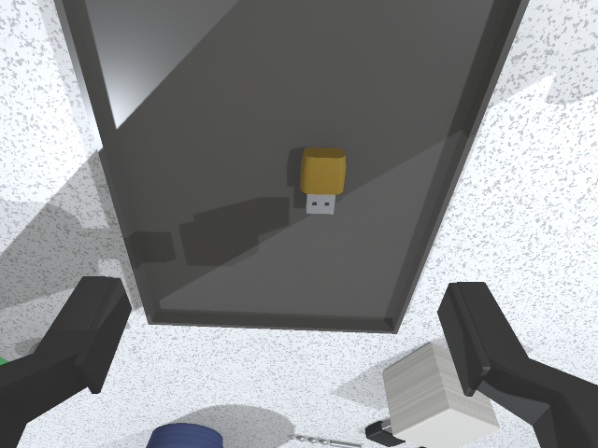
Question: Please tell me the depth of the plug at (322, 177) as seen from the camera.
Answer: 161mm

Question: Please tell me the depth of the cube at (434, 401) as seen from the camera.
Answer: 234mm

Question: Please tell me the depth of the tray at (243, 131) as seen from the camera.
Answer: 157mm

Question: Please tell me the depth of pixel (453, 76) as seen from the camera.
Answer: 143mm

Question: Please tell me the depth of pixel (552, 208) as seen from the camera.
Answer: 187mm

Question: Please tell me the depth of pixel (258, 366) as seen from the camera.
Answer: 277mm

